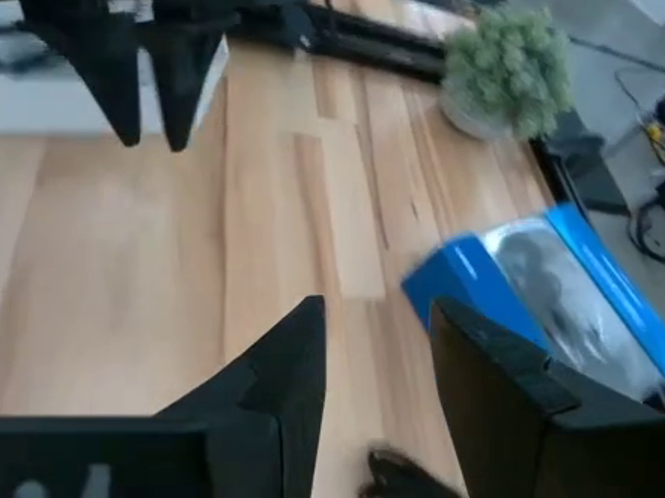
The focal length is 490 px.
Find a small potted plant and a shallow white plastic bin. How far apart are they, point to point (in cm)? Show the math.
Small potted plant: pixel (507, 94), depth ≈ 49.6 cm
Shallow white plastic bin: pixel (35, 104), depth ≈ 34.7 cm
Difference across the image ≈ 39.5 cm
Depth difference = 49.6 - 34.7 = 14.9 cm
Total distance = √(difference across the image² + depth difference²) = √(39.5² + 14.9²) = 42.2 cm
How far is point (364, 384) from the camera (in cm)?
36.5
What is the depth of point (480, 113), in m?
0.52
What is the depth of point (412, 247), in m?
0.46
